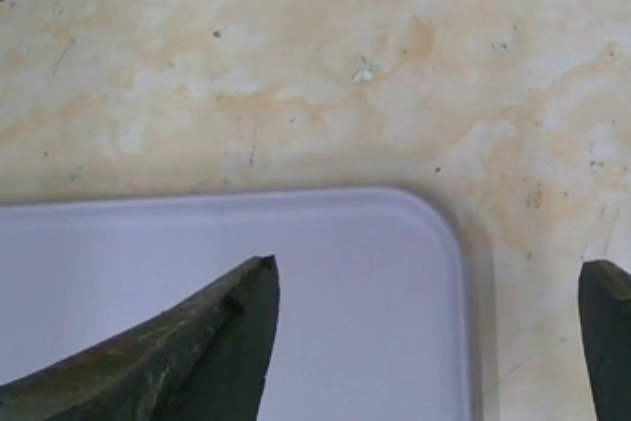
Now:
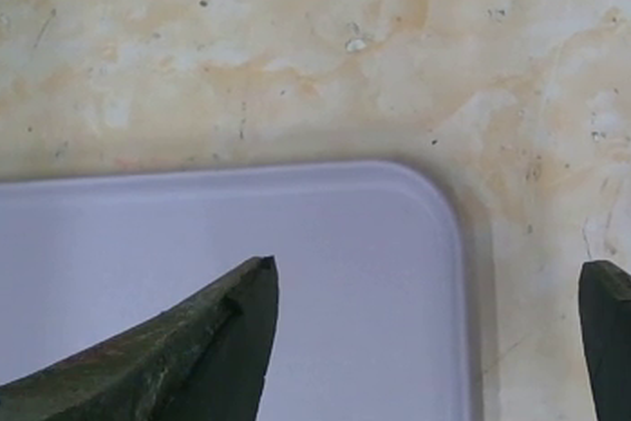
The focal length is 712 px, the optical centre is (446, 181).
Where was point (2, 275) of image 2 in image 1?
[15, 295]
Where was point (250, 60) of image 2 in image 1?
[261, 89]
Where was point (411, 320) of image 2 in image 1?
[413, 343]
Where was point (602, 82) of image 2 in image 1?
[600, 113]
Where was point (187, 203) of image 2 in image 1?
[197, 226]
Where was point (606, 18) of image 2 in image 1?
[604, 53]
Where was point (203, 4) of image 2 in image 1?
[216, 35]
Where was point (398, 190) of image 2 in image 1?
[402, 216]
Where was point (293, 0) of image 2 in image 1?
[303, 32]
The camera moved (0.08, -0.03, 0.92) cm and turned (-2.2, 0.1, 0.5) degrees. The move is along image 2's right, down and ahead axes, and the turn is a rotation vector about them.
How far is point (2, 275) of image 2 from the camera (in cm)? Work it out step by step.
Match in image 1: (15, 295)
Lens distortion: small
With the camera's turn undone = (15, 295) rotated by (2.2, -0.1, -0.5) degrees = (17, 271)
Parallax in x = 17 - 2 = 15 px
Pixels from centre = 17 - 446 = -429 px
Depth = (focal length × move right - pixels from centre × move ahead) / parallax = (712 × 0.08 - (-429) × 0.92) / 15 = (56.96 - (-394.68)) / 15 = 451.64 / 15 = 30.1 cm
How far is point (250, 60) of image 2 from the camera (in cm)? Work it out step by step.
Match in image 1: (261, 89)
Lens distortion: small
With the camera's turn undone = (261, 89) rotated by (2.2, -0.1, -0.5) degrees = (258, 63)
Parallax in x = 258 - 250 = 8 px, too small to triangulate
Estimated depth ≈ 29.1 cm
